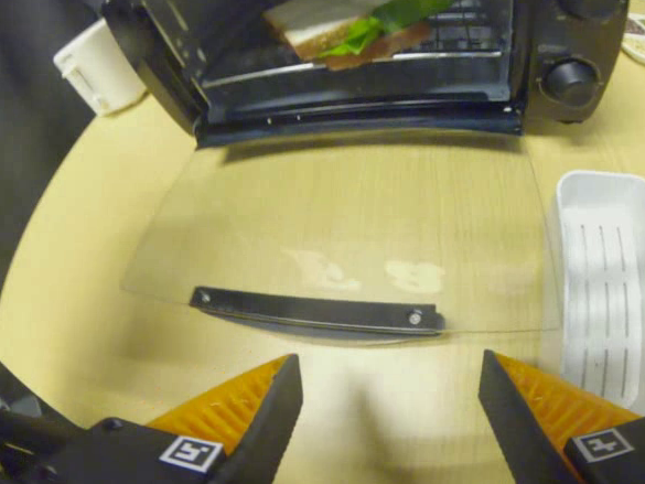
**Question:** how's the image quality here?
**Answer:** A bit soft and grainy

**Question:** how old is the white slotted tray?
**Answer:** Can't tell the tray's age from a photo.

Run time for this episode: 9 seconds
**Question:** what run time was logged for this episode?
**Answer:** The logged run time was 9 seconds.

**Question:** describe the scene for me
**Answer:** A gripper with orange ribbed fingers faces an open black toaster oven with a sandwich inside, on a light wood table with a white slotted tray on the right and a white cup-like item on the left.

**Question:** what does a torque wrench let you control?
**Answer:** It lets you control how tightly a bolt or nut is tightened.

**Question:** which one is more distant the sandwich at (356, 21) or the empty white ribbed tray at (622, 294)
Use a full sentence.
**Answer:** Checking the sandwich at (356, 21) against the empty white ribbed tray at (622, 294), the farther from the camera turns out to be the sandwich.

